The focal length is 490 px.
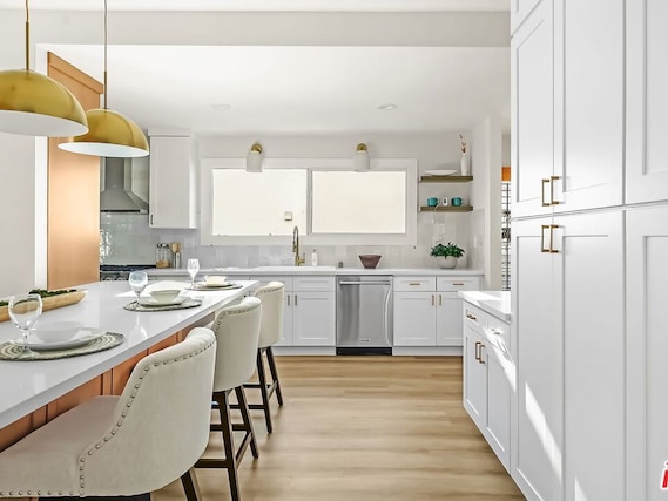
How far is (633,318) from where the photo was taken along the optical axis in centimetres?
126

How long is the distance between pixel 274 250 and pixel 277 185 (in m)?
0.75

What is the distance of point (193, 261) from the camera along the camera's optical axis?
3236 millimetres

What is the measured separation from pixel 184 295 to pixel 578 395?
2033mm

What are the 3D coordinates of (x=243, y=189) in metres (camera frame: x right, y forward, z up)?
(-1.05, 5.69, 0.71)

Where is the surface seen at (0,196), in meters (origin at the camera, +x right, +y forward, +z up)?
(-2.18, 3.23, 0.35)

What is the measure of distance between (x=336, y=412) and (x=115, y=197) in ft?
11.4

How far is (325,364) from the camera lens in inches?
183

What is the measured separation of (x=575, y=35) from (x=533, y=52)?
37 cm

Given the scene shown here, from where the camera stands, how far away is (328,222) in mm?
5654

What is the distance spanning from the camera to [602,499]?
1404 millimetres

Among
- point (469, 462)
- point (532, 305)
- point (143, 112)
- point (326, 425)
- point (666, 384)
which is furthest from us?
point (143, 112)

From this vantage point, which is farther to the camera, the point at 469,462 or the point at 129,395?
the point at 469,462

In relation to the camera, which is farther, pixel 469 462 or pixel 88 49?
pixel 88 49

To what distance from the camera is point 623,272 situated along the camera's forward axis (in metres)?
1.29

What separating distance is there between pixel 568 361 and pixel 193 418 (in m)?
1.21

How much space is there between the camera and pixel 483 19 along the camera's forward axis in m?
3.08

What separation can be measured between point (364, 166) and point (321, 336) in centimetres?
192

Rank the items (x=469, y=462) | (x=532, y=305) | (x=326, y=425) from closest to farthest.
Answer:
(x=532, y=305)
(x=469, y=462)
(x=326, y=425)

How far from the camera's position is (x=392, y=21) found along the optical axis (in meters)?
3.12

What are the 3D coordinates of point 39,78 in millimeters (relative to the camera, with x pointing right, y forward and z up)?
(-1185, 1983, 694)

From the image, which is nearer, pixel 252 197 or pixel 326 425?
pixel 326 425

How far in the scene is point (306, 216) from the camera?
18.4 feet
